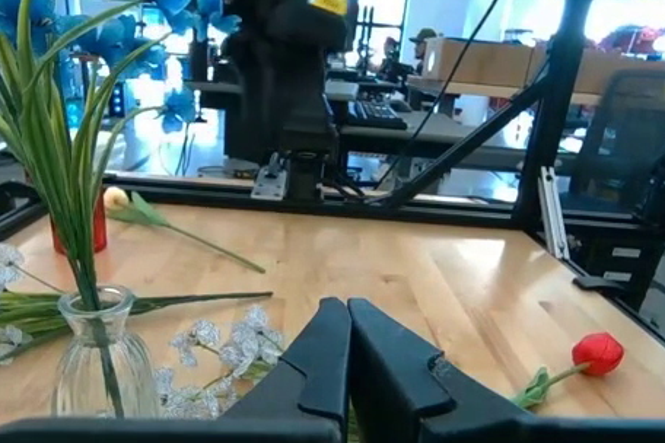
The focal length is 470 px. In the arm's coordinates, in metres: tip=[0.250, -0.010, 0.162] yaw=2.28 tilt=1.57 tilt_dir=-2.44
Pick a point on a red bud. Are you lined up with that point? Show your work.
Red bud: pixel (597, 350)
Where the gripper would land if it went straight down: below the image
Gap right in the image ≈ 0.248 m
Gap up in the image ≈ 0.246 m
Image right, in the arm's axes = (cos(yaw), sin(yaw)) = (cos(2.28), sin(2.28)) = (-0.651, 0.759)
Image up, in the arm's axes = (-sin(yaw), cos(yaw)) = (-0.759, -0.651)
Move = gap right · image right + gap up · image up = 0.248 · (-0.651, 0.759) + 0.246 · (-0.759, -0.651) = (-0.348, 0.028) m
Goal = tip + move = (0.250, -0.010) + (-0.348, 0.028) = (-0.098, 0.018) m
Length of the move = √((-0.348)² + 0.028²) = 0.349 m
Lined up (within 0.02 m)? 0.349 ≥ 0.02, so no
